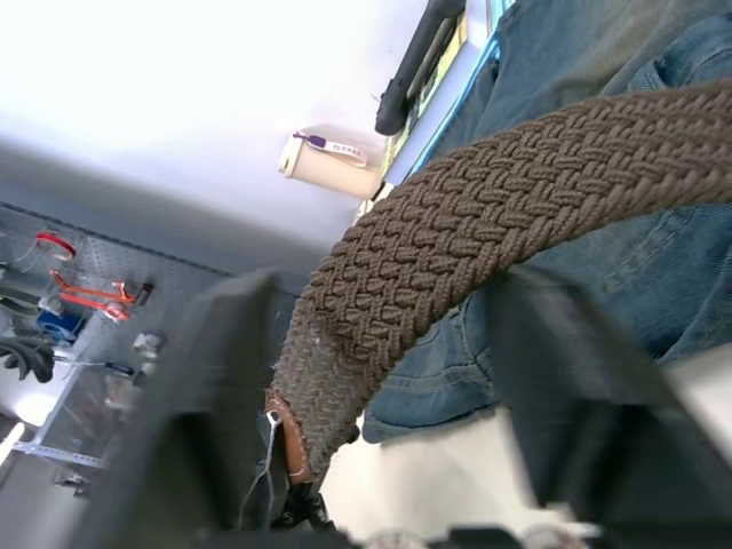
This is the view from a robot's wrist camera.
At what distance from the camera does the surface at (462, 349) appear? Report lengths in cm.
33.7 cm, roughly.
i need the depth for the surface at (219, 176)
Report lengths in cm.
I'd say 96.5 cm.
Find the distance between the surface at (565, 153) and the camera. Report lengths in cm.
I'd say 8.9 cm.
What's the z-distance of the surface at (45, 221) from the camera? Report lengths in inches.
Maybe 37.1 in.
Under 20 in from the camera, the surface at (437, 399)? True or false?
True.
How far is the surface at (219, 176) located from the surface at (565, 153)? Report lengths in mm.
Roughly 961 mm.
